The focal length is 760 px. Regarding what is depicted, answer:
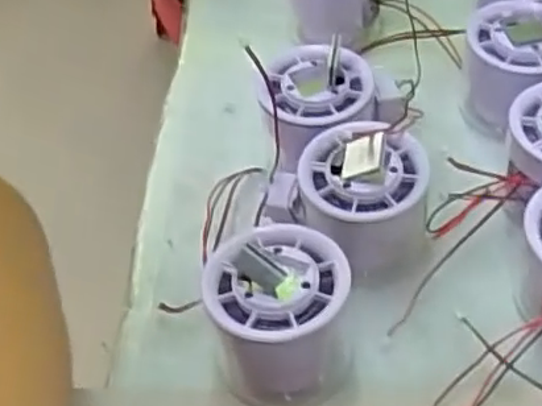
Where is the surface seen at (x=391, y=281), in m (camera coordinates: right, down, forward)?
(0.057, 0.037, 0.355)

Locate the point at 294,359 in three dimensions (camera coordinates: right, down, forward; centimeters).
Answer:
(1.1, 6.8, 33.5)

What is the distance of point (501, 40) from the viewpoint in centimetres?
37.6

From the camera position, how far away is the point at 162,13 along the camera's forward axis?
5.553ft

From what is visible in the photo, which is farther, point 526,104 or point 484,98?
point 484,98

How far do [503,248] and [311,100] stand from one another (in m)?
0.118

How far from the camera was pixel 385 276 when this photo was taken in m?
0.356

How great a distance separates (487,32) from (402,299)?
0.149 meters

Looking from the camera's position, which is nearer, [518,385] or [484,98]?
[518,385]

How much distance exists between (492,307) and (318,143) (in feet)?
0.363

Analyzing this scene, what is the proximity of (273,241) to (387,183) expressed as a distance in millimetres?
56

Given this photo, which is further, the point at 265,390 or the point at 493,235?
the point at 493,235

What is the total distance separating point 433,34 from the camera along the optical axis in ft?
1.460

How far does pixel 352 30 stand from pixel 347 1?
25mm

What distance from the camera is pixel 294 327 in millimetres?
285

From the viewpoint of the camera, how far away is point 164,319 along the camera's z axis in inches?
14.09

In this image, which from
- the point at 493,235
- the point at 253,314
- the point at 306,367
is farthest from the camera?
the point at 493,235

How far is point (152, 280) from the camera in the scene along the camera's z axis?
37.1 cm

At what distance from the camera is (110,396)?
32.0 cm

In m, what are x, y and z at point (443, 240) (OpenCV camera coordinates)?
(0.083, 0.018, 0.361)

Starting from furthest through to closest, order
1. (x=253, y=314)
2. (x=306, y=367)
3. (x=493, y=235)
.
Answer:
(x=493, y=235), (x=306, y=367), (x=253, y=314)

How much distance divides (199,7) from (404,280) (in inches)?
10.36

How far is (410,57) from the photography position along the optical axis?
454 millimetres
